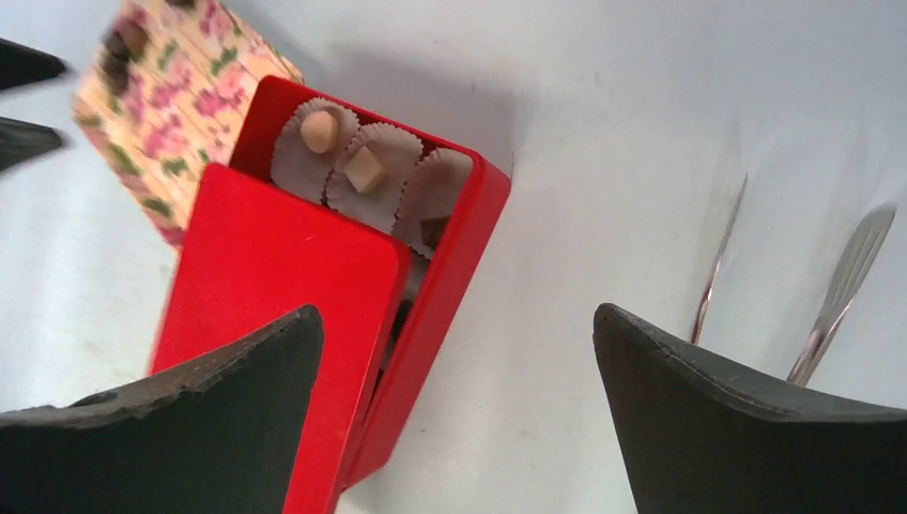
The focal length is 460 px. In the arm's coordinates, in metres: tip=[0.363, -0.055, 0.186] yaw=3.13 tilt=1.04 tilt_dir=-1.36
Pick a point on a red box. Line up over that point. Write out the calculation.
Red box: at (262, 236)
Spot straight below the gripper: (552, 312)
Error right in the image ≈ -0.189 m
Error up in the image ≈ 0.054 m
Image right, in the arm's axes = (cos(yaw), sin(yaw)) = (cos(3.13), sin(3.13)) = (-1.000, 0.012)
Image up, in the arm's axes = (-sin(yaw), cos(yaw)) = (-0.012, -1.000)
Move = error right × image right + error up × image up = -0.189 × (-1.000, 0.012) + 0.054 × (-0.012, -1.000) = (0.188, -0.056) m
New position = tip + move = (0.363, -0.055) + (0.188, -0.056) = (0.551, -0.111) m
Distance to move = √(0.188² + (-0.056)²) = 0.196 m
Lined up already (within 0.02 m)? 0.196 ≥ 0.02, so no
